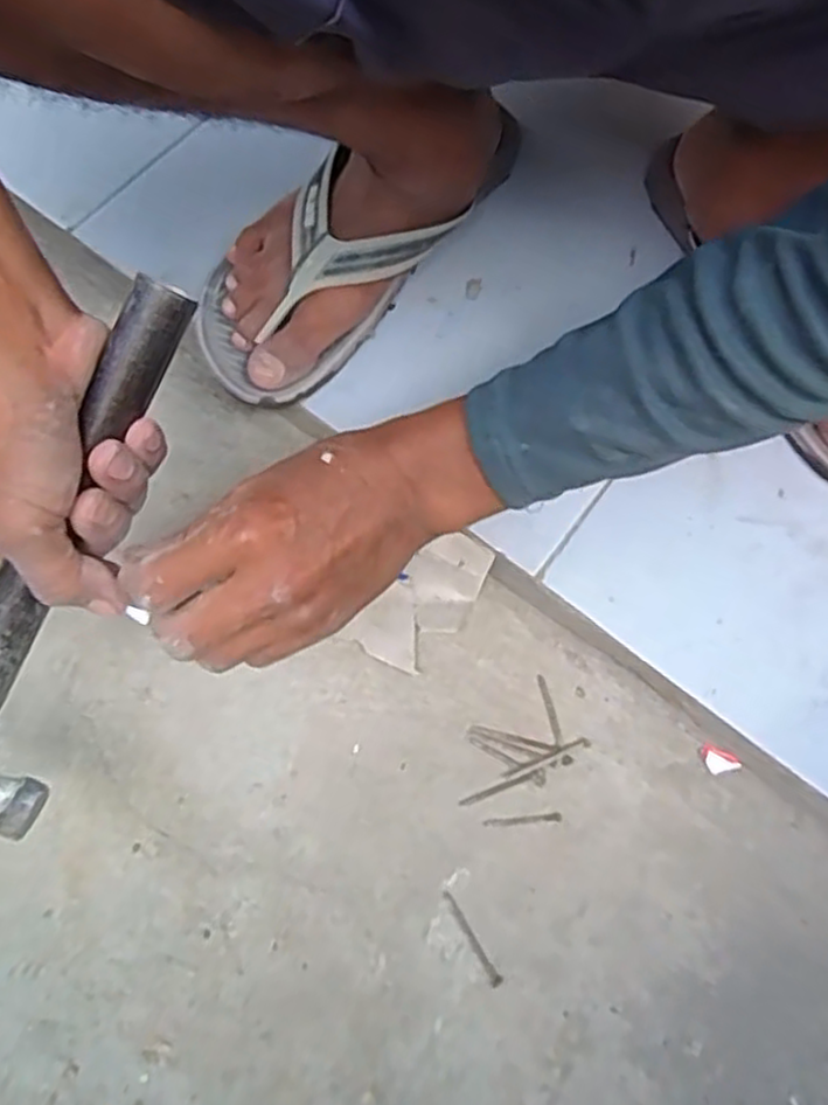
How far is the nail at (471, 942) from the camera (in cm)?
44.5
